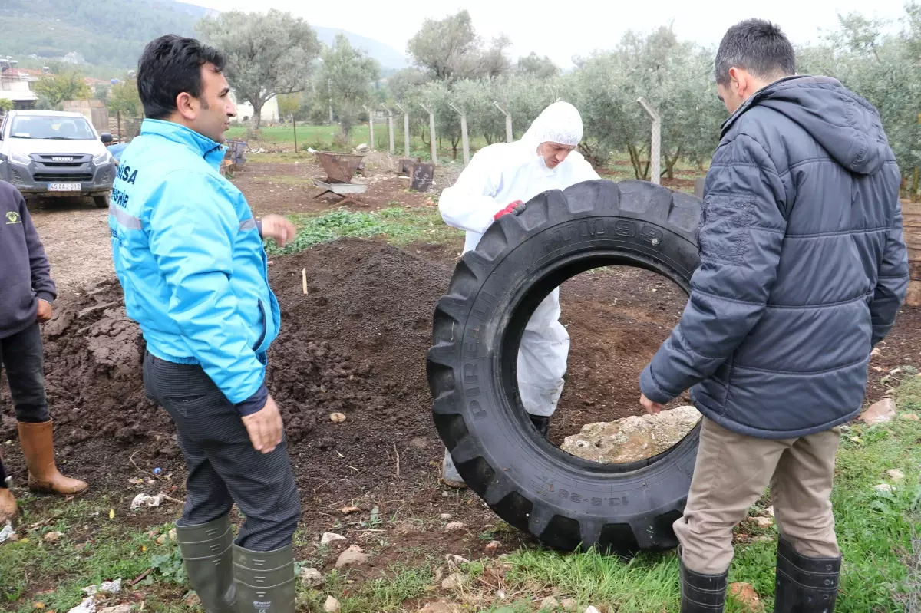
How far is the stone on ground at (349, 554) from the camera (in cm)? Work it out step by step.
Edges: (335, 563), (369, 556)
Physical span ≈ 15.4 cm
Span in pixels = √((369 - 335)² + (563 - 556)²) = 35 px
Focal length ≈ 690 px
Depth = focal length × physical span / span in pixels = 690 × 15.4 / 35 = 303.6 cm
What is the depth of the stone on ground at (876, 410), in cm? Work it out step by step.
Edges: (860, 419), (894, 400)
Physical span ≈ 24.2 cm
Span in pixels = √((894 - 860)² + (419 - 400)²) = 39 px
Depth = focal length × physical span / span in pixels = 690 × 24.2 / 39 = 428.2 cm
